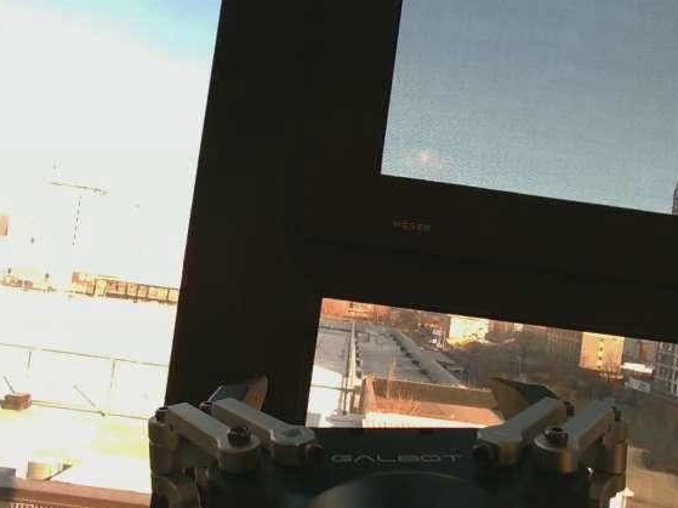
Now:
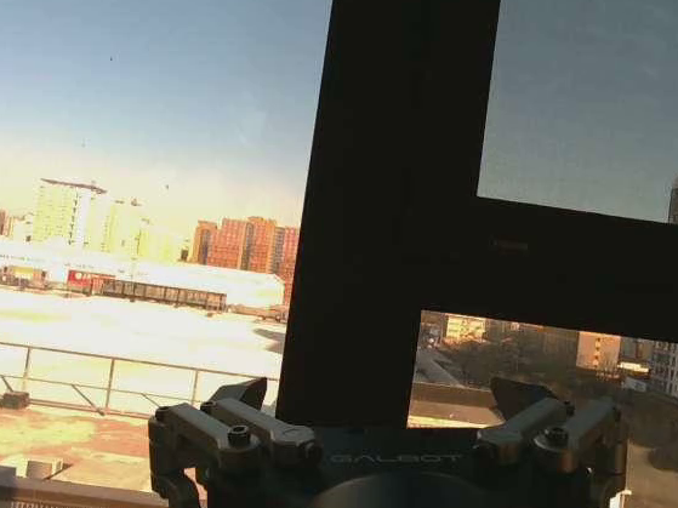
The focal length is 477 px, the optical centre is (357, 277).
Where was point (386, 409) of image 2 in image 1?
[281, 410]
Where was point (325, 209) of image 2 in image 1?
[214, 190]
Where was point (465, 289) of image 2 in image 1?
[368, 277]
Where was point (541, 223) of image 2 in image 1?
[451, 203]
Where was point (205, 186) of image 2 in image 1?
[96, 169]
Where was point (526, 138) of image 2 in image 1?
[441, 112]
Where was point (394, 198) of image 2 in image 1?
[290, 177]
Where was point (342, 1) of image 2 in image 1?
out of view
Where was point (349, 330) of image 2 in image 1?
[241, 323]
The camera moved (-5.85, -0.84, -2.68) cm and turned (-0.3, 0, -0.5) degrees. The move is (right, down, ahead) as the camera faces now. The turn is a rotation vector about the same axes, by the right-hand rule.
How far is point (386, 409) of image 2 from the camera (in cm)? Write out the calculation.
In image 1: (281, 410)
Lens distortion: small
With the camera's turn undone = (281, 410) rotated by (0.3, 0, 0.5) degrees = (280, 407)
Shift in x = 280 - 386 = -106 px
Pixels from centre = 280 - 357 = -77 px
Depth = (focal length · move right - pixels from centre · move ahead) / shift = (477 · (-5.85) - (-77) · (-2.68)) / (-106) = (-2790.45 - 206.36) / (-106) = -2996.81 / (-106) = 28.3 cm
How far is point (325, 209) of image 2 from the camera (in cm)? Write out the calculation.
In image 1: (214, 190)
Lens distortion: small
With the camera's turn undone = (214, 190) rotated by (0.3, 0, 0.5) degrees = (215, 186)
Shift in x = 215 - 325 = -110 px
Pixels from centre = 215 - 357 = -142 px
Depth = (focal length · move right - pixels from centre · move ahead) / shift = (477 · (-5.85) - (-142) · (-2.68)) / (-110) = (-2790.45 - 380.56) / (-110) = -3171.01 / (-110) = 28.8 cm
